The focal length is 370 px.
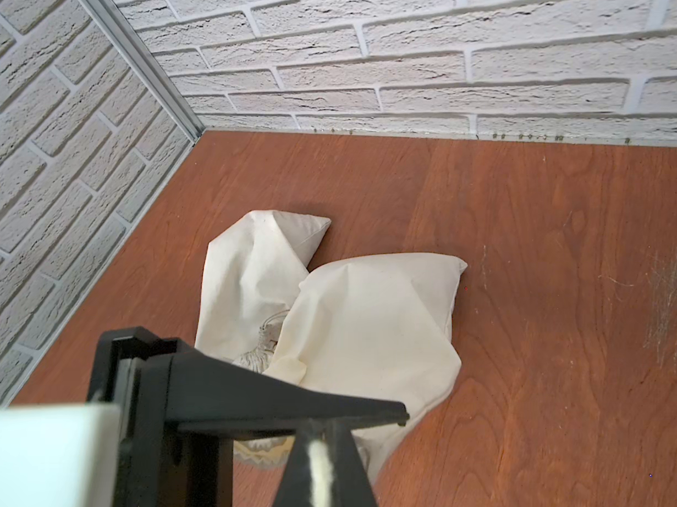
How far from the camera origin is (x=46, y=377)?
1.894 feet

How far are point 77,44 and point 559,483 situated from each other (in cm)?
87.8

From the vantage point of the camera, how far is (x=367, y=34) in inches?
18.87

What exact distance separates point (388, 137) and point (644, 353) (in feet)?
1.326

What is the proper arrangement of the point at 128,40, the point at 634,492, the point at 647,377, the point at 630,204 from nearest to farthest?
the point at 634,492, the point at 647,377, the point at 630,204, the point at 128,40

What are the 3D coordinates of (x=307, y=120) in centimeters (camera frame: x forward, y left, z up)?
(66.2, 5.8, 22.7)

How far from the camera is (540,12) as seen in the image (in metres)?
0.383

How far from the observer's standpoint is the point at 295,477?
0.236 feet

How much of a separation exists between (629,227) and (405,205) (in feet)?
0.797

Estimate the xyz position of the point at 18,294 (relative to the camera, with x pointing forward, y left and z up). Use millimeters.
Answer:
(615, 547, -64)

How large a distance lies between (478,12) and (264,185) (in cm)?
39.5

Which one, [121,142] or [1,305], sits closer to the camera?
[1,305]

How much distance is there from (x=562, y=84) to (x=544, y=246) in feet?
0.598

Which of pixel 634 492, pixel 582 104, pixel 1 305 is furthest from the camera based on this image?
pixel 1 305

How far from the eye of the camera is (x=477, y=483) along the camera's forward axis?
0.327 meters

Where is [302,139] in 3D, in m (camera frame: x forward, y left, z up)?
(0.659, 0.068, 0.194)

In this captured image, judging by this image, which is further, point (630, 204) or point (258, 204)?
point (258, 204)

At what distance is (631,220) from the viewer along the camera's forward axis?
0.395 meters

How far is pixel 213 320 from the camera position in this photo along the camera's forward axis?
454mm

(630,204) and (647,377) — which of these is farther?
(630,204)

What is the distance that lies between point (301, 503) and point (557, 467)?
33.0 cm

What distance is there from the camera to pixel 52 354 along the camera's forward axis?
1.963 ft

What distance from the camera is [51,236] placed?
0.643 metres
